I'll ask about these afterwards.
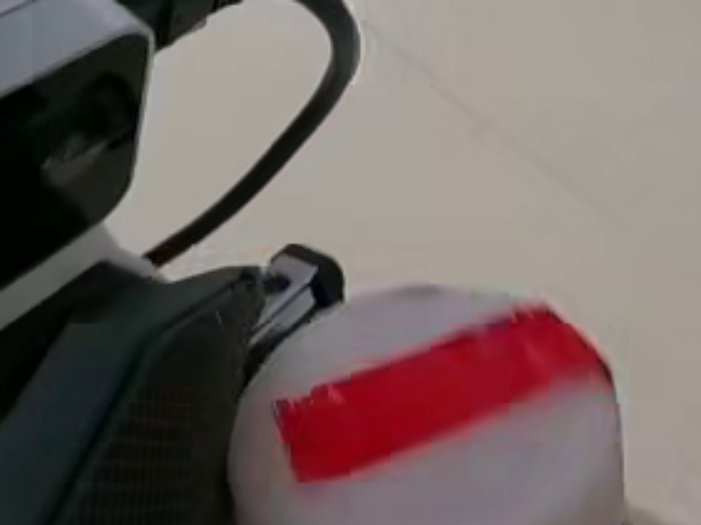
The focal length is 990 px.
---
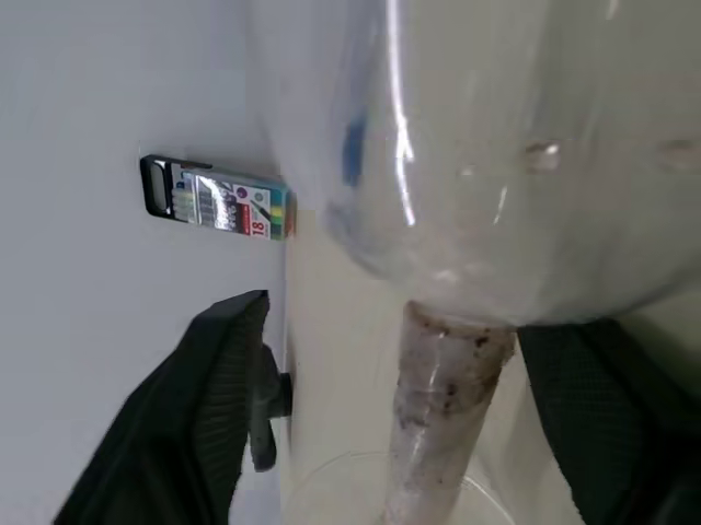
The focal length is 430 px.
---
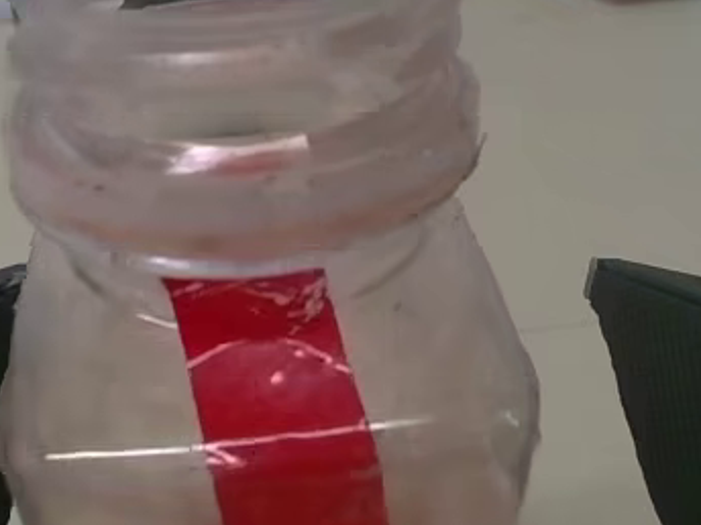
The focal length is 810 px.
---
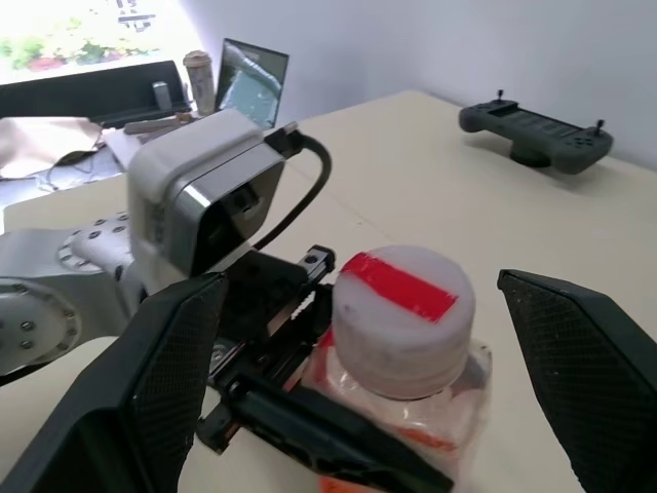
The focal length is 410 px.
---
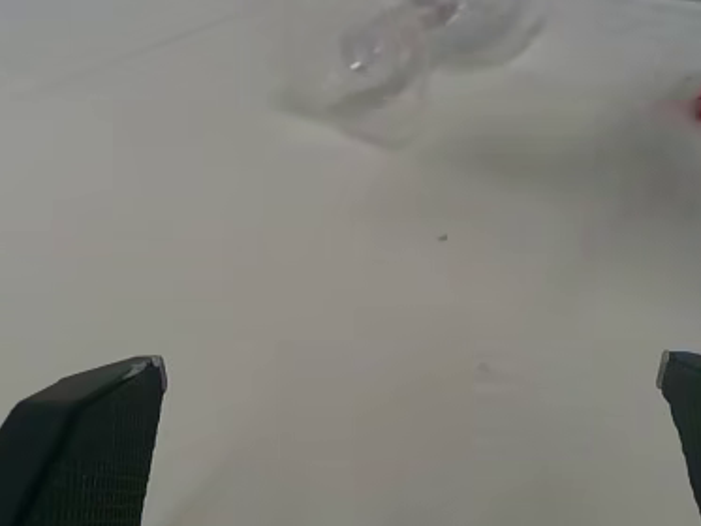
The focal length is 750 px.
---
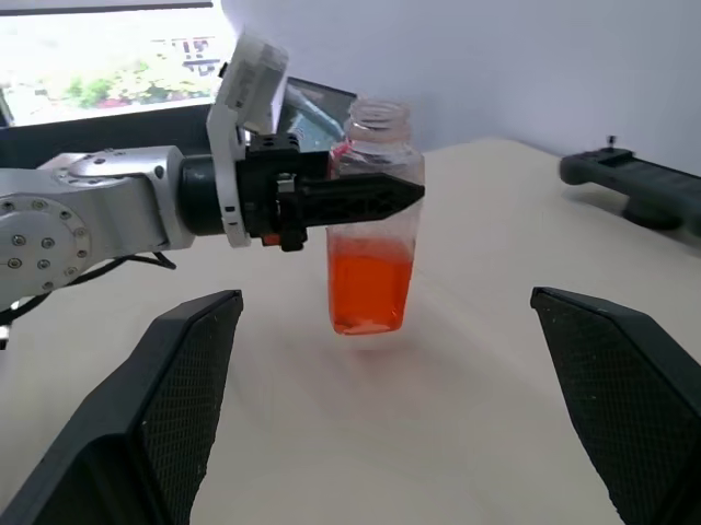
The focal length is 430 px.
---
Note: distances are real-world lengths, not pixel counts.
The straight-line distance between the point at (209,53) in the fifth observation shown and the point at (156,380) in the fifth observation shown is 29.0 cm.
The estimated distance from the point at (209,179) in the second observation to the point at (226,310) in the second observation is 44.9 cm.
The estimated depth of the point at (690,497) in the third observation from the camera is 8.6 cm.
